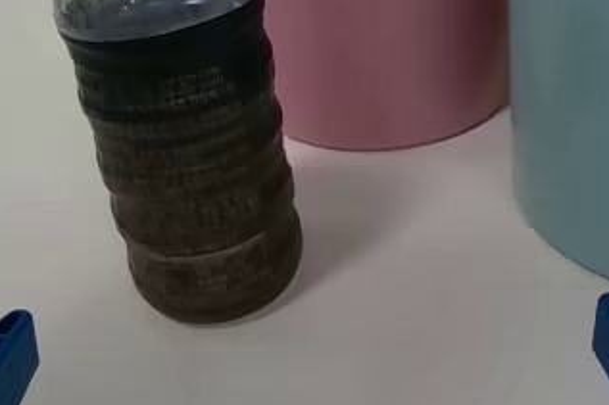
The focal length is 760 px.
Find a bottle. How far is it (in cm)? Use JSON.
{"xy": [164, 25], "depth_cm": 22.6}
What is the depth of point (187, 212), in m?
0.258
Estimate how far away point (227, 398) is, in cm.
25.3
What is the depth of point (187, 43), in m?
0.230
